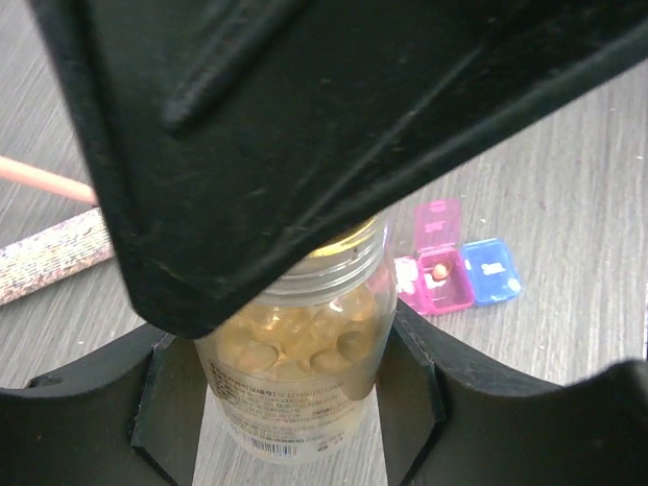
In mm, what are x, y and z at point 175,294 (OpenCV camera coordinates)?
(-20, 7, 60)

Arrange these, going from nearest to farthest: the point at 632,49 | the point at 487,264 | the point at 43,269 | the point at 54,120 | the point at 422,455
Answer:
the point at 632,49 < the point at 422,455 < the point at 487,264 < the point at 43,269 < the point at 54,120

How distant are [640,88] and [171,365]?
1.336 ft

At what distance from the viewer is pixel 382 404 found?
0.410 ft

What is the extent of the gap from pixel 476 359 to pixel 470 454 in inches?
1.07

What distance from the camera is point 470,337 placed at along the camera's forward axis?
29.8 centimetres

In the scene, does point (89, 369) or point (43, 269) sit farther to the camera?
point (43, 269)

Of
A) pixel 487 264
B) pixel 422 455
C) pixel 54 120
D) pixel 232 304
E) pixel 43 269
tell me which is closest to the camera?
pixel 232 304

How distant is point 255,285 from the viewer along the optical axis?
6.2cm

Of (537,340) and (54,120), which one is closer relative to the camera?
(537,340)

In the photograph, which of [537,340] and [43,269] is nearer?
[537,340]

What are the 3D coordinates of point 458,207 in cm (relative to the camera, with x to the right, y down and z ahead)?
(9.2, -2.5, 31.6)

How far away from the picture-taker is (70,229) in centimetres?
31.7

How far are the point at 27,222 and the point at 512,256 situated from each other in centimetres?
38.4

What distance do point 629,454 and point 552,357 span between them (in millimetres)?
281

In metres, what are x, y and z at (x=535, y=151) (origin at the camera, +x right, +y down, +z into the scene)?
(0.158, -0.068, 0.345)

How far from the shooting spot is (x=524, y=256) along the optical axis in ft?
1.03

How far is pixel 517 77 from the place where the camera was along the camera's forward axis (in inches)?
1.75

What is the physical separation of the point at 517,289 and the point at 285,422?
0.22 metres

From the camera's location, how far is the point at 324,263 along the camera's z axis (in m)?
0.08

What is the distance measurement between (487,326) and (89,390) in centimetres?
27.7

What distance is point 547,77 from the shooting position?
0.140ft

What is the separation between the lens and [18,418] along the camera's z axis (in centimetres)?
4.5
